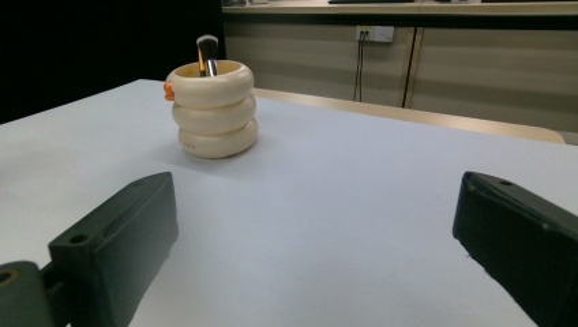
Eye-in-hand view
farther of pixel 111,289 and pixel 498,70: pixel 498,70
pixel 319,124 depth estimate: 0.432 metres
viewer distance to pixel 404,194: 0.288 metres
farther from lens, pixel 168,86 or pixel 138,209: pixel 168,86
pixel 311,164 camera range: 0.342 metres
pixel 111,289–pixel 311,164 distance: 0.290 metres
